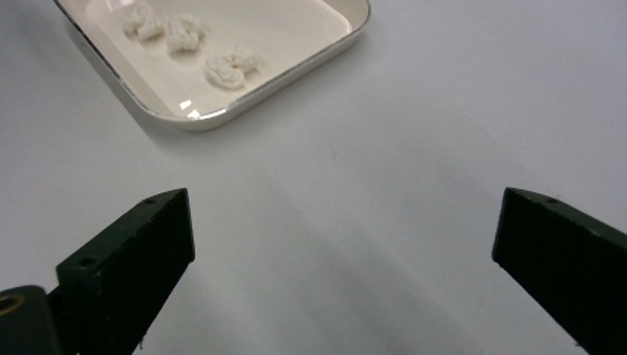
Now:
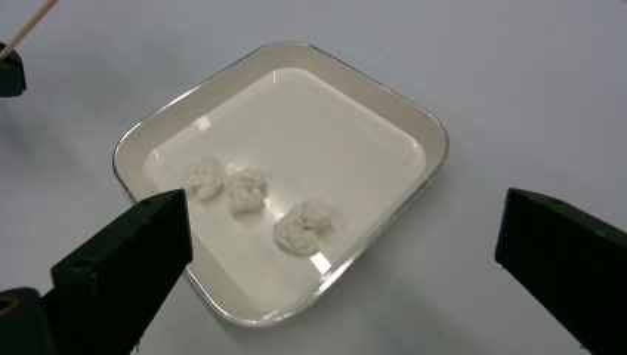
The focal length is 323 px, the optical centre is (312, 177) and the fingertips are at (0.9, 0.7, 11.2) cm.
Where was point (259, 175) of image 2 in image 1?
[198, 21]
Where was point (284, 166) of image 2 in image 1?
[223, 22]
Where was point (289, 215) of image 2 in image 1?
[220, 53]
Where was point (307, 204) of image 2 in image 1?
[237, 46]
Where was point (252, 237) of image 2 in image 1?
[185, 72]
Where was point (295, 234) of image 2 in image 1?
[223, 67]
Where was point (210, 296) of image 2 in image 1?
[138, 99]
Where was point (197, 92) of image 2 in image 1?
out of view
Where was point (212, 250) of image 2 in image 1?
[148, 80]
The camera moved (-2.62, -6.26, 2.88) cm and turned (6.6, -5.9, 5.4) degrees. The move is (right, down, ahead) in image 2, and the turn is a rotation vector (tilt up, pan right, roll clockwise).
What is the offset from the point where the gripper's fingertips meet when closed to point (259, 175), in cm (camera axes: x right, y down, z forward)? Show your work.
Same point in image 1: (198, 21)
Lens distortion: small
With the camera's turn undone = (198, 21) rotated by (-6.6, 5.9, -5.4) degrees = (227, 77)
Parallax in y = 77 − 175 = -98 px
Pixels from centre = 77 − 177 = -100 px
Depth = (focal length × move down − pixels from centre × move ahead) ÷ parallax = (323 × (-6.26) − (-100) × 2.88) ÷ (-98) = (-2021.98 − (-288)) ÷ (-98) = -1733.98 ÷ (-98) = 17.7 cm
Right of the camera = (x − centre x) × depth ÷ focal length = (259 − 312) × 17.7 ÷ 323 = -2.9 cm
Down from the camera = (y − centre y) × depth ÷ focal length = (175 − 177) × 17.7 ÷ 323 = -0.1 cm
From the fingertips = (right, down, depth) − fingertips = (-2.9, -0.1, 17.7) − (0.9, 0.7, 11.2) = (-3.8, -0.8, 6.5) cm
Between the fingers? no
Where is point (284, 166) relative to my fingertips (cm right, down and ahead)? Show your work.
Same point in image 1: (223, 22)
Lens distortion: small
With the camera's turn undone = (223, 22) rotated by (-6.6, 5.9, -5.4) degrees = (250, 75)
Parallax in y = 75 − 166 = -91 px
Pixels from centre = 75 − 177 = -102 px
Depth = (focal length × move down − pixels from centre × move ahead) ÷ parallax = (323 × (-6.26) − (-102) × 2.88) ÷ (-91) = (-2021.98 − (-293.76)) ÷ (-91) = -1728.22 ÷ (-91) = 19.0 cm
Right of the camera = (x − centre x) × depth ÷ focal length = (284 − 312) × 19.0 ÷ 323 = -1.6 cm
Down from the camera = (y − centre y) × depth ÷ focal length = (166 − 177) × 19.0 ÷ 323 = -0.6 cm
From the fingertips = (right, down, depth) − fingertips = (-1.6, -0.6, 19.0) − (0.9, 0.7, 11.2) = (-2.5, -1.3, 7.8) cm
Between the fingers? no
